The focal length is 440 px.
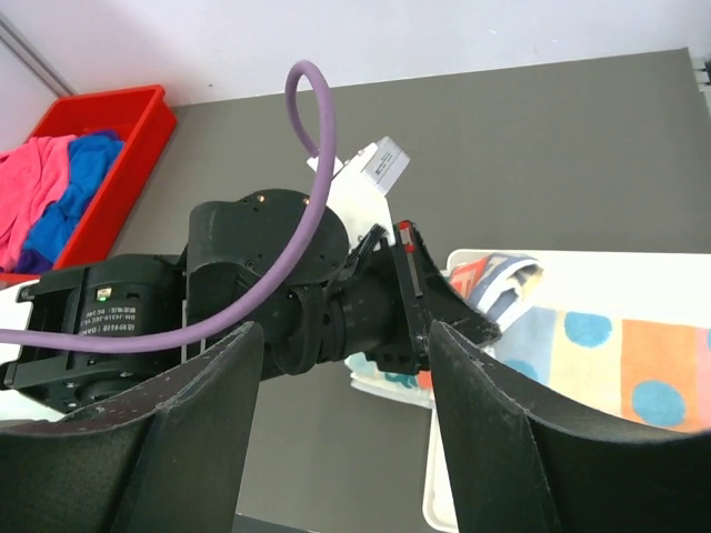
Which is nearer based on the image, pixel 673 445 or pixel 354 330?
pixel 673 445

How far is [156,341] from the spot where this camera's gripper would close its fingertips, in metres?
0.095

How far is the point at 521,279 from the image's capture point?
0.348 meters

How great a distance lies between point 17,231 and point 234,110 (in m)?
0.460

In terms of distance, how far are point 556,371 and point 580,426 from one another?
1.330ft

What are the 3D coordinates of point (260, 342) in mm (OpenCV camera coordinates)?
(-31, 24, 144)

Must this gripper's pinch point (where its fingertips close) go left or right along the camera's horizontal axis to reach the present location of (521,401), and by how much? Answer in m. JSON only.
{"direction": "right", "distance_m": 0.035}

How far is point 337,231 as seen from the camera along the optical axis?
0.675ft

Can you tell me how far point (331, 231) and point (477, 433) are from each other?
0.423ft

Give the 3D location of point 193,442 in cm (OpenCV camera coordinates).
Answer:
(-3.1, 3.3, 8.4)

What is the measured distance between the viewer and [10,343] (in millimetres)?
206

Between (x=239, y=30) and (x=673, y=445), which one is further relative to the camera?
(x=239, y=30)

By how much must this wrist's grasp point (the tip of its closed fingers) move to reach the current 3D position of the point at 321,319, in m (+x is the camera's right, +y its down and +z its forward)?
(-0.013, 0.004, 0.070)

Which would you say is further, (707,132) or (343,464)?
(707,132)

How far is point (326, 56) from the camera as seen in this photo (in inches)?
29.97

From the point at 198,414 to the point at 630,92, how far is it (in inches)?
29.33

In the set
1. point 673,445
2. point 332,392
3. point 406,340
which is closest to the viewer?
point 673,445

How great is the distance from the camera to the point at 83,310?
0.217 metres

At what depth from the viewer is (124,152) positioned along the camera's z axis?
2.479 ft

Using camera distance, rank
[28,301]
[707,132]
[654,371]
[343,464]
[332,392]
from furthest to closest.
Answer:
[707,132] > [332,392] > [343,464] > [654,371] > [28,301]

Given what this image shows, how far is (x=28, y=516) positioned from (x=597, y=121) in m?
0.721

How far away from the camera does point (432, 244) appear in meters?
0.581

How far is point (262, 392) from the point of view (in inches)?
21.37

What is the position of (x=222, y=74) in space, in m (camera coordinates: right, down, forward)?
(-0.257, -0.378, 0.836)

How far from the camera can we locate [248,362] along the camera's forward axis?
0.413ft

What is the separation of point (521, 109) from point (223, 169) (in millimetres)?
507

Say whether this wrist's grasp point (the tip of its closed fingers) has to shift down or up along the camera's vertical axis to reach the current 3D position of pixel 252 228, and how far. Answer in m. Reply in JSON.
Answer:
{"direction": "up", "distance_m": 0.038}
